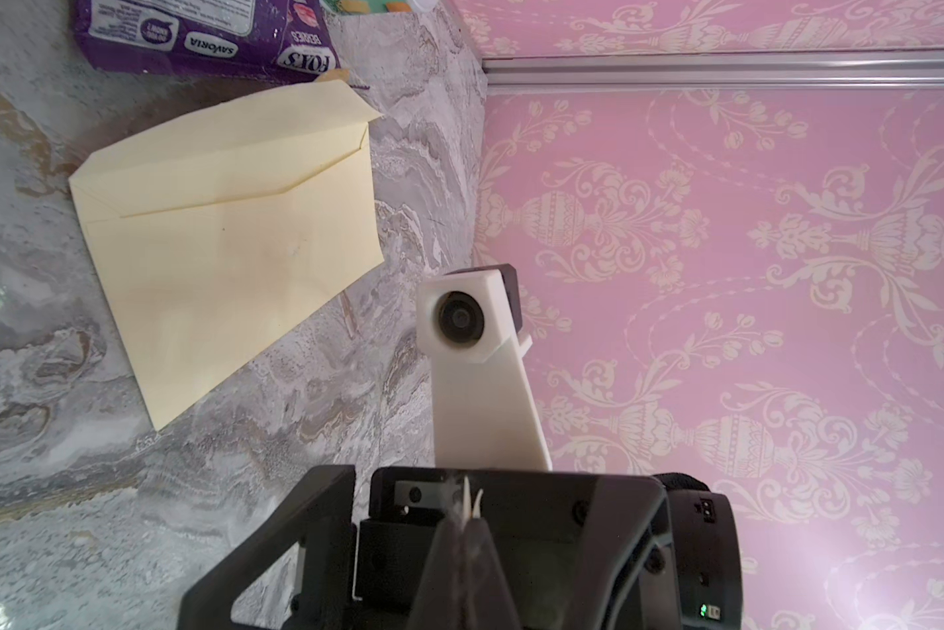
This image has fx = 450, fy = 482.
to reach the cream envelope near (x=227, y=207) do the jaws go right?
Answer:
No.
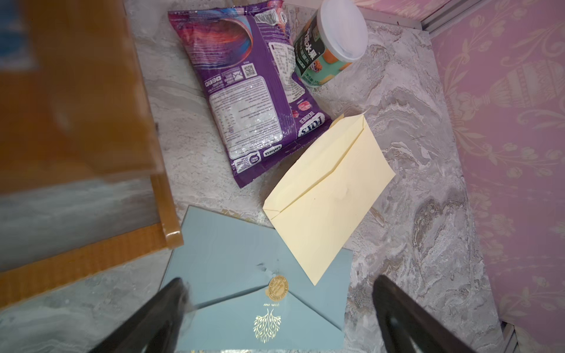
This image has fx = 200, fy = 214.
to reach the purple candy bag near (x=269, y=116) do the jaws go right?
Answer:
No.
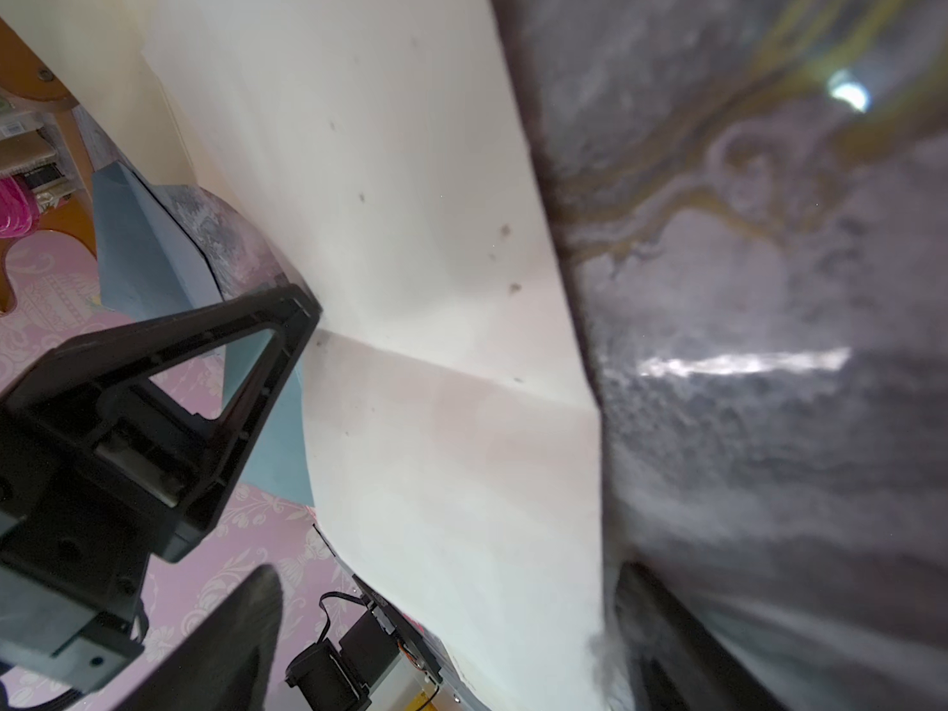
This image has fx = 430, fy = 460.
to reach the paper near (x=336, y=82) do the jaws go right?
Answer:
No.
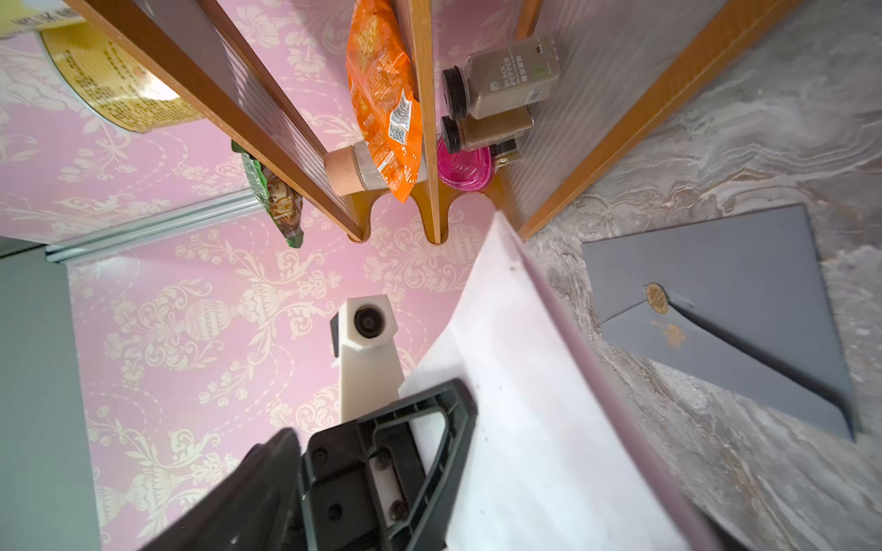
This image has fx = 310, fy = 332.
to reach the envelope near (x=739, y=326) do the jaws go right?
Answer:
Yes.
